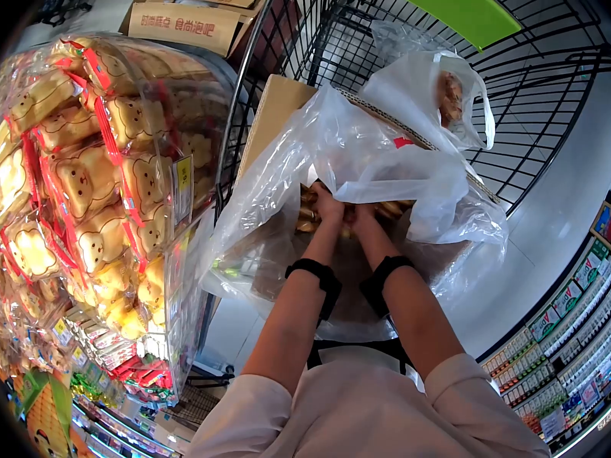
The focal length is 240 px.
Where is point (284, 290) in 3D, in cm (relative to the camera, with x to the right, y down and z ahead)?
(-2.6, 7.6, 28.4)

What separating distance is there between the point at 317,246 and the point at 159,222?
220mm

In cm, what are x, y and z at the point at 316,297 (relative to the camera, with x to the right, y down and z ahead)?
(1.4, 8.9, 29.4)

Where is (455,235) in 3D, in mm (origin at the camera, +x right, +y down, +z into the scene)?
(171, 8, 230)

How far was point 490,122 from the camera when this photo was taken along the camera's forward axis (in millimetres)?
203

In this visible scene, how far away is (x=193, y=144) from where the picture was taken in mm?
265

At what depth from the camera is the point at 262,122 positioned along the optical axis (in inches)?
9.56

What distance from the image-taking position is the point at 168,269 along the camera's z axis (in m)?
0.283

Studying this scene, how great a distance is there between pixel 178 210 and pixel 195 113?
13.6cm

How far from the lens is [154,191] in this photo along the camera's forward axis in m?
0.195

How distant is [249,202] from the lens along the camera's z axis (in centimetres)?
24.3

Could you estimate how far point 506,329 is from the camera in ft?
5.764

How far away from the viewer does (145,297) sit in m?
0.291

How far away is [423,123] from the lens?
411 millimetres

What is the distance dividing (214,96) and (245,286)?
31.7cm
